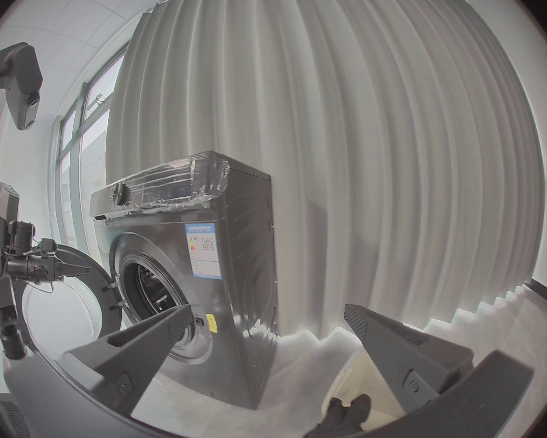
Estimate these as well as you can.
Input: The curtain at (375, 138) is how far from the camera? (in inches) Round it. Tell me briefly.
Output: The estimated depth of the curtain at (375, 138) from the camera is 21 in.
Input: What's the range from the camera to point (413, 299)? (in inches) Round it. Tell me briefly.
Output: Point (413, 299) appears at a camera distance of 23 in.
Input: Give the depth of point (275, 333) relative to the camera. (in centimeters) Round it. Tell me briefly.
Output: The camera sees point (275, 333) at a depth of 65 cm.
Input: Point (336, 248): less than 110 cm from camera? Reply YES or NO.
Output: YES.
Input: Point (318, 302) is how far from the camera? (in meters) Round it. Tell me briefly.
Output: Point (318, 302) has a depth from the camera of 0.71 m.
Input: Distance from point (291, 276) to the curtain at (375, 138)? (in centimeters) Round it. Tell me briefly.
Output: The segment joining the curtain at (375, 138) and point (291, 276) has a length of 67 cm.
